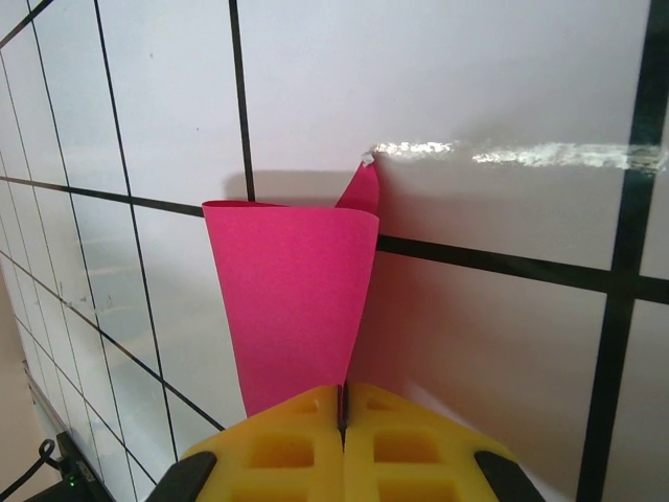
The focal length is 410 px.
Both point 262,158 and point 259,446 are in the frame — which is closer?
point 259,446

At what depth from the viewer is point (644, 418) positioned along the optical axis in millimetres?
69

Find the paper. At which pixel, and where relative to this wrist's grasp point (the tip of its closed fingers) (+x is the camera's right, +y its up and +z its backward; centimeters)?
(294, 294), offset (-1.2, 2.4, -1.5)

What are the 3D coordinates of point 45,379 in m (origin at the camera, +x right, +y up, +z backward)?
(-0.373, -0.160, -0.528)

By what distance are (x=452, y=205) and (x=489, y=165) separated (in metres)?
0.011

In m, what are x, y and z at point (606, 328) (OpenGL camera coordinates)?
(0.047, -0.013, -0.070)

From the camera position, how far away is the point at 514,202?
7.6cm

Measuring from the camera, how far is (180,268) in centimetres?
17.8

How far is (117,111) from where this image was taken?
0.185 m

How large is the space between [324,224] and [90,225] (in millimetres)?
215

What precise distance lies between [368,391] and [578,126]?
0.061 meters

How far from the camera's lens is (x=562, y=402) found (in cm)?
7.8

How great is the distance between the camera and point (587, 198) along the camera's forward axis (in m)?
0.067

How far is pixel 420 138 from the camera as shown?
0.086 metres

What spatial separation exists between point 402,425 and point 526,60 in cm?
6.5

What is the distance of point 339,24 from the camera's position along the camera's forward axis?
9.3 centimetres

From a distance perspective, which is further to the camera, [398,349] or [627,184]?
[398,349]

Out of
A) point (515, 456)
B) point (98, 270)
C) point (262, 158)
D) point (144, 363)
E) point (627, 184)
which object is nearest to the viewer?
point (627, 184)
